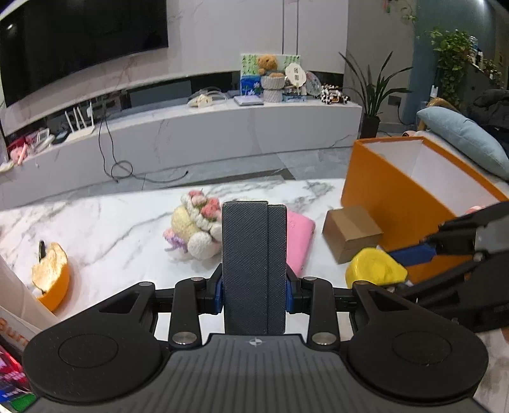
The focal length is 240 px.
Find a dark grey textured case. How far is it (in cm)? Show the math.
Location: (254, 264)
Edge pixels: (222, 267), (286, 267)
Size in the image = 286 − 222 = 64 px
Physical size ≈ 2.9 cm
Depth = focal length × physical size ÷ size in the image = 240 × 2.9 ÷ 64 = 10.9 cm
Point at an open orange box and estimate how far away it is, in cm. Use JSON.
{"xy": [404, 197], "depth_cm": 23.6}
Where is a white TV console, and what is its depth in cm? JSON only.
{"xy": [191, 133], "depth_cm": 115.7}
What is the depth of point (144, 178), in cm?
117.8
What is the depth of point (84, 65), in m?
0.841
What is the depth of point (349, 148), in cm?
146.7
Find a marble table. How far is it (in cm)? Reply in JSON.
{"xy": [111, 222], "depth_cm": 33.0}
